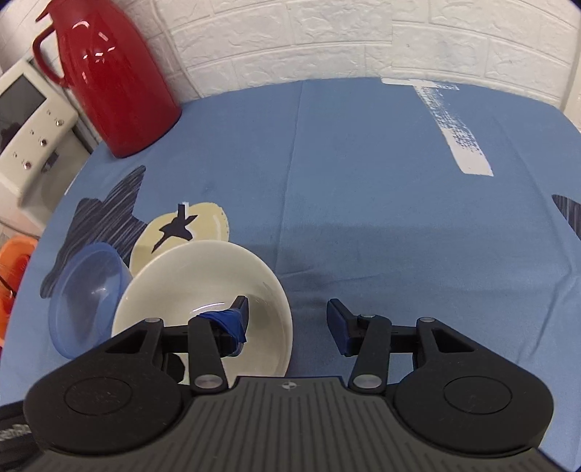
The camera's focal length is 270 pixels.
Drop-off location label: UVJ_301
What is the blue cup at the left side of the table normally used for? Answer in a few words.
Holding drinks
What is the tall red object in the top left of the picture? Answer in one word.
Jug
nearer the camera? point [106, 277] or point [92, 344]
Point [92, 344].
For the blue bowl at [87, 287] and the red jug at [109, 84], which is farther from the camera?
The red jug.
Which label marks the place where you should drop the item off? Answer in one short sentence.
The drop-off location is labelled UVJ_301.
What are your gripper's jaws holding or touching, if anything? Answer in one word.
Cup
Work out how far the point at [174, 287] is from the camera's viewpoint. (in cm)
15 centimetres.
